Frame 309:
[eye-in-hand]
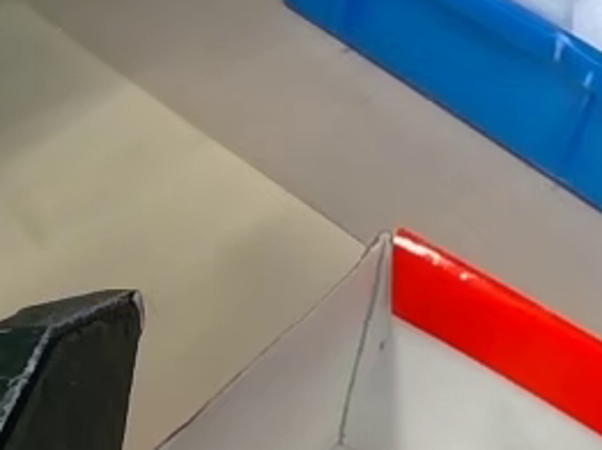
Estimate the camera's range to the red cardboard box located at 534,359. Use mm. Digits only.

196

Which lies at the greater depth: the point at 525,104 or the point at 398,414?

point at 525,104

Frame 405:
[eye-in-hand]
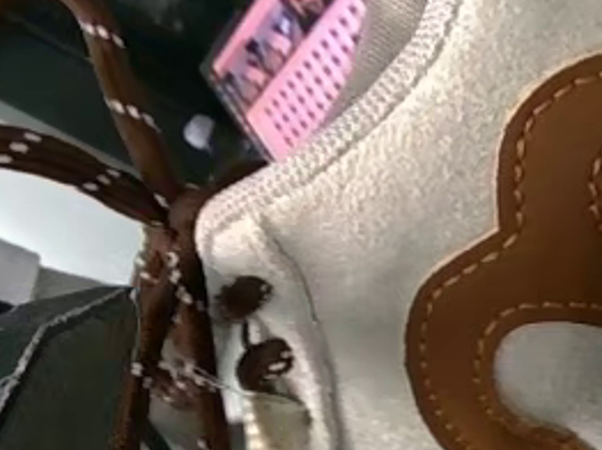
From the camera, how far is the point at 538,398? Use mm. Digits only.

105

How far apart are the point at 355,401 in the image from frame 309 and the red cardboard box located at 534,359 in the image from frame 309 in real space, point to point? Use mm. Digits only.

60

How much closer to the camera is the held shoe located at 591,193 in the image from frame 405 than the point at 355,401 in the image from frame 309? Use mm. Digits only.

142

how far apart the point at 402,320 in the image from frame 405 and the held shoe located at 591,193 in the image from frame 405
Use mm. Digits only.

26

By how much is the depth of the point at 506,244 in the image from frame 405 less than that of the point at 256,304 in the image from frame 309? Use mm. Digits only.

199

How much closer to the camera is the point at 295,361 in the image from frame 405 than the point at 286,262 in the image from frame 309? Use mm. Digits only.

205

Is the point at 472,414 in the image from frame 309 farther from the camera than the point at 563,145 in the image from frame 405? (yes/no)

yes

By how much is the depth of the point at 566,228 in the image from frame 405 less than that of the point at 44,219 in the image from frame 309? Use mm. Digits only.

219

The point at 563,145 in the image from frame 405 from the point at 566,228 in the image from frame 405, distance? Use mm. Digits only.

9

